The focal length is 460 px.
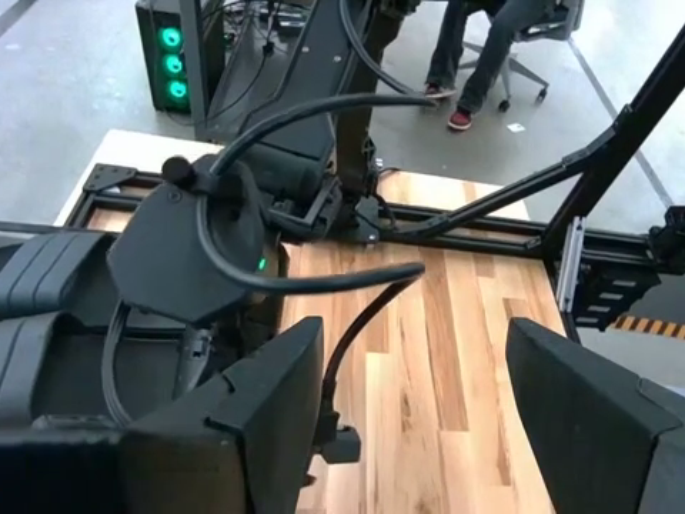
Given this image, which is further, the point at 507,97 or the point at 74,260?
the point at 507,97

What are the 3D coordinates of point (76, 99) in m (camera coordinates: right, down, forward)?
(-1.263, -0.753, 2.312)

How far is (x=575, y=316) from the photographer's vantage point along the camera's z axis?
92.0cm

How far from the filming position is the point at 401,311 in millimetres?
692

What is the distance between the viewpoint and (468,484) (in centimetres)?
54.2

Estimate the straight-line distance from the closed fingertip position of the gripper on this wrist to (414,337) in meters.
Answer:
0.574

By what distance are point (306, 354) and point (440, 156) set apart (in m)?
2.488

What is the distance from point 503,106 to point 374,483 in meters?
2.832

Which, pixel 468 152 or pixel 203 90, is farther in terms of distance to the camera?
pixel 468 152

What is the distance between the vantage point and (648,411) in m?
0.060

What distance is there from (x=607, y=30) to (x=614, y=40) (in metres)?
0.190

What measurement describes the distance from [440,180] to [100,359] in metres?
0.679

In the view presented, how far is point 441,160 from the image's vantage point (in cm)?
242.1

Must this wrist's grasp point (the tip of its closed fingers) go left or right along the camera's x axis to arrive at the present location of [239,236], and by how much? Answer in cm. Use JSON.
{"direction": "left", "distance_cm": 6.9}

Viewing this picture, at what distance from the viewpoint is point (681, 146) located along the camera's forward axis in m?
2.943

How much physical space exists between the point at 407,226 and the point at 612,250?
1.310 ft

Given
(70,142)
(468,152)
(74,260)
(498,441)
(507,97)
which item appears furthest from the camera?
(507,97)

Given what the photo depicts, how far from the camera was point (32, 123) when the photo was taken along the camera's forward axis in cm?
216.2

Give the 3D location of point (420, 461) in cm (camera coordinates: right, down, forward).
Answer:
(9.6, 25.0, 55.2)

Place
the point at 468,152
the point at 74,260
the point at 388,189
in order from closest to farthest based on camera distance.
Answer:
the point at 74,260 < the point at 388,189 < the point at 468,152

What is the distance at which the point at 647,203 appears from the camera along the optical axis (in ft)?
8.101

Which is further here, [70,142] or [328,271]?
[70,142]

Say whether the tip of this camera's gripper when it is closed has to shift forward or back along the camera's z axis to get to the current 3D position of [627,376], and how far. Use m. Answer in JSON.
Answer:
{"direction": "back", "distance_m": 0.037}

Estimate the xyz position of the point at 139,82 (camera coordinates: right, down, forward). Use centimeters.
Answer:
(-104.4, -90.5, 248.2)

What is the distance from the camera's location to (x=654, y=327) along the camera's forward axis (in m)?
1.782

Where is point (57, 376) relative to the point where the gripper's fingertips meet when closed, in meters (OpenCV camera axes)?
(-0.235, 0.071, 0.259)

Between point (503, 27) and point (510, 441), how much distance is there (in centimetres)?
231.9
